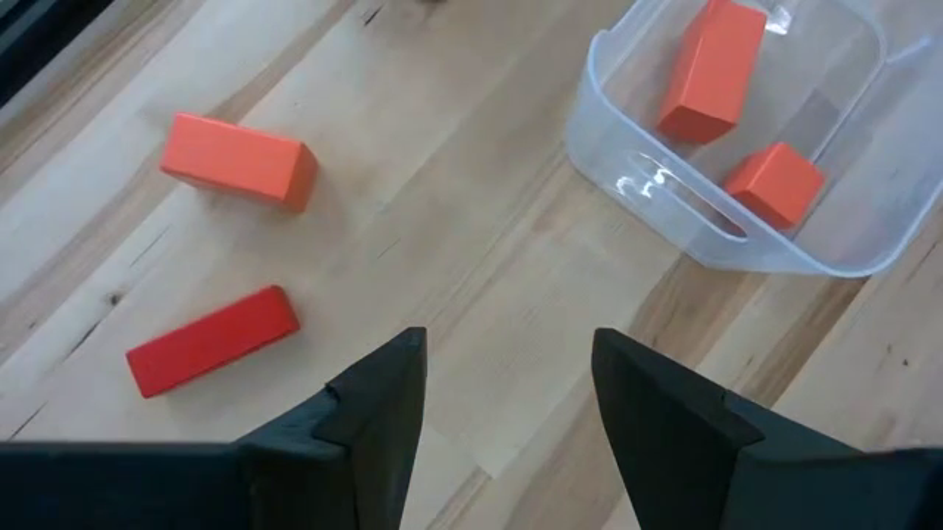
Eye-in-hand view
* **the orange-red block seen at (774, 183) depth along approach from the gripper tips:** 13.0 cm.
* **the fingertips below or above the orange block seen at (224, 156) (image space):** Below.
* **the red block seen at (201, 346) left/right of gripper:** Left.
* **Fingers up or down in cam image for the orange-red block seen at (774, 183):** Up.
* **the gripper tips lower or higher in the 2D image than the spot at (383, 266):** Lower.
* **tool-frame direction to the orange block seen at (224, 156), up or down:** Up.
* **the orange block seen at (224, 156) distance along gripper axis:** 12.8 cm.
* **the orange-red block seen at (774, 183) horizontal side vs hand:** Right.
